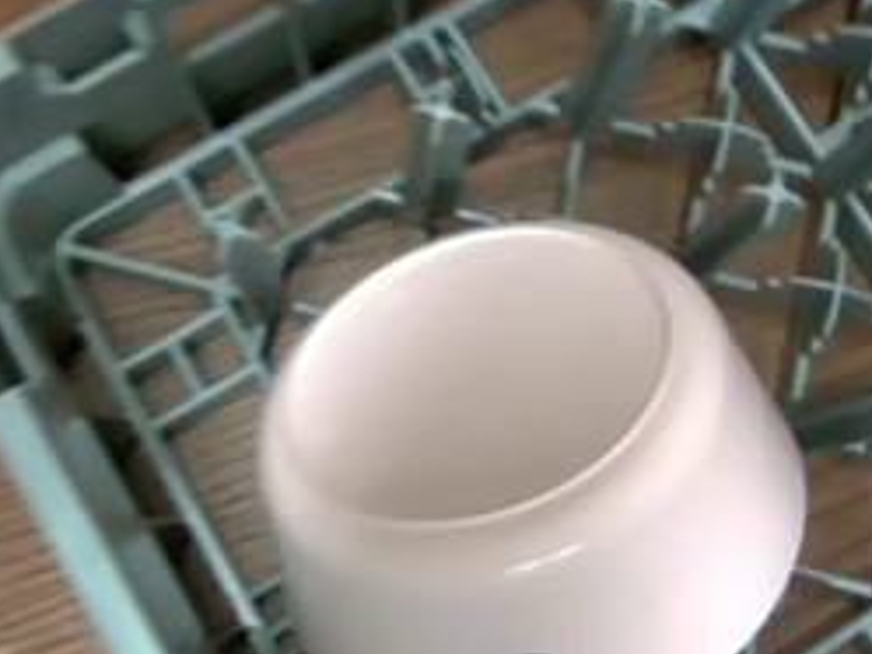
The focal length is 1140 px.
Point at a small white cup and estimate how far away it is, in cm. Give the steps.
Position in the image: (537, 466)
Opposite edges: (278, 538), (784, 429)
Span in the image = sqrt((784 - 278)**2 + (538 - 429)**2) = 518 px
Physical span ~ 10.3 cm
Distance from the camera = focal length * physical span / span in the image = 1140 * 10.3 / 518 = 22.7 cm
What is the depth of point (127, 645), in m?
0.218
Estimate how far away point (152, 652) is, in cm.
21.7
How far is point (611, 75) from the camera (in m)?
0.324
